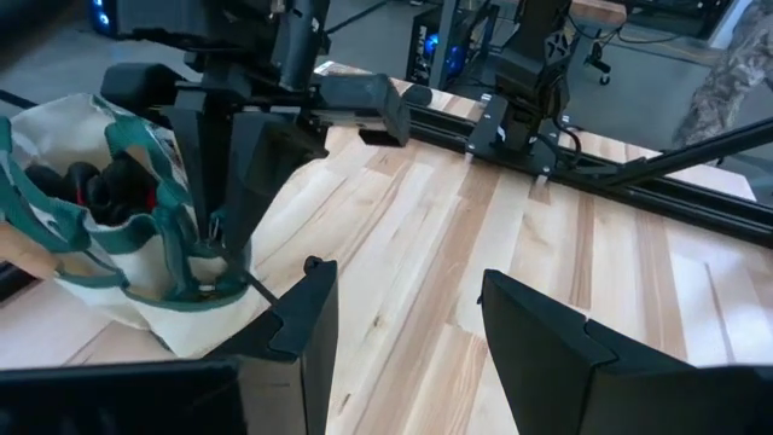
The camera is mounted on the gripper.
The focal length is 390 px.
Operator: If the camera pans steadily, which direction, left or right, keeps the light wooden handle seen at (x=22, y=253) in view the longest?
Robot: left
Operator: Reading the photo right to left like a line of Arabic text, do you come to the light wooden handle seen at (x=22, y=253) after or before the photo's centre?
Robot: after
Operator: For a grab at the centre of this view, which way should the robot correct to get the bag seen at (x=138, y=271), left or right?
Robot: left
